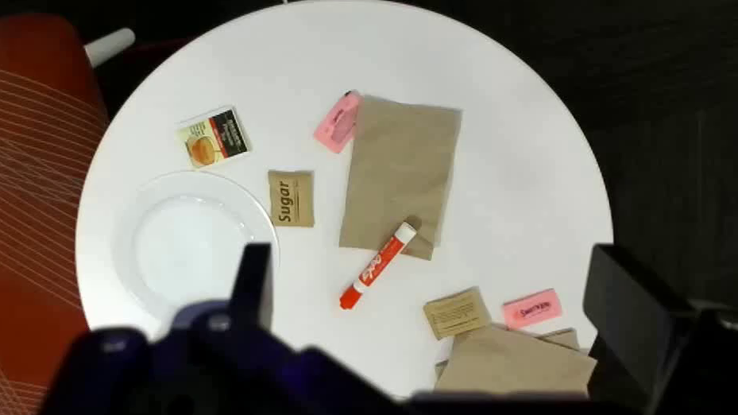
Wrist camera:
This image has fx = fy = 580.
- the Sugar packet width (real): 0.047m
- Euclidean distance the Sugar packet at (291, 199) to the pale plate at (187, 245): 0.129m
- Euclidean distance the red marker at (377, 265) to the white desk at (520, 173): 0.182m
